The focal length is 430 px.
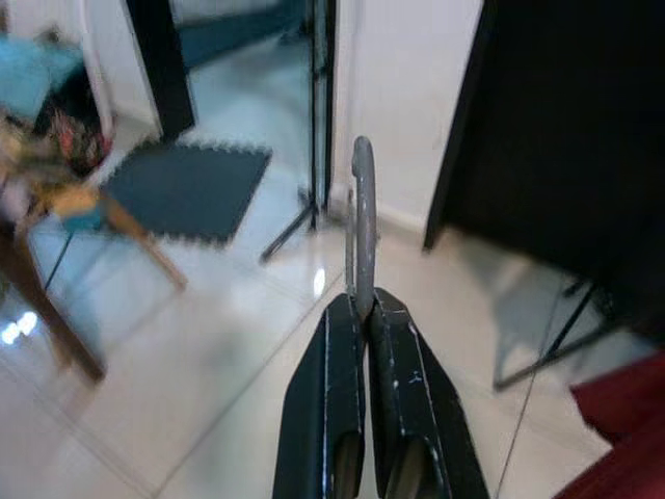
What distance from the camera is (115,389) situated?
37.20 inches

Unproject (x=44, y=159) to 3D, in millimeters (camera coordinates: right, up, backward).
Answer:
(-551, 168, -804)

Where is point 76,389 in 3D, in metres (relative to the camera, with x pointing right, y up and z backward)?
(-0.572, -0.312, -0.938)

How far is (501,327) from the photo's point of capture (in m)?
1.094

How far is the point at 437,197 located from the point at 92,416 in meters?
0.959

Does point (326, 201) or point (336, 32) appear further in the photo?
point (326, 201)

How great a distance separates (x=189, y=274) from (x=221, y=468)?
50.5cm

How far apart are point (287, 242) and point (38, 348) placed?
66.0 centimetres

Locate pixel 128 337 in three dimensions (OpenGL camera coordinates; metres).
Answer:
(-0.500, -0.216, -1.027)

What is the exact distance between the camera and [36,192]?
0.827m

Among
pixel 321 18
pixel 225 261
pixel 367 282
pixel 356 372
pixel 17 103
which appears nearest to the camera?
pixel 356 372

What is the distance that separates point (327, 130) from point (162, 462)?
0.896 m

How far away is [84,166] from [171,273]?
327mm

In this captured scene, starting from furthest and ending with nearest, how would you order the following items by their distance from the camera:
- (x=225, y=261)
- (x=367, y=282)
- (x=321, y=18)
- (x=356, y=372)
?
(x=225, y=261) > (x=321, y=18) > (x=367, y=282) > (x=356, y=372)

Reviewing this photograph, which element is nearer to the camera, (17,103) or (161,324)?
(17,103)

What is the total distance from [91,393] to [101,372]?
0.046 meters

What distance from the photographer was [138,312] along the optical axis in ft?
3.515

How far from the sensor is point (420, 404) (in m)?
0.068

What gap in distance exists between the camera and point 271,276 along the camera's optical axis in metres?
1.167

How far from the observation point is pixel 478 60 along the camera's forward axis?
87.8 centimetres

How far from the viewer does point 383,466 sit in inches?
2.70

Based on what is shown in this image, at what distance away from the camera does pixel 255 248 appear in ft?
4.018

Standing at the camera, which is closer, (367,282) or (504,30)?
(367,282)
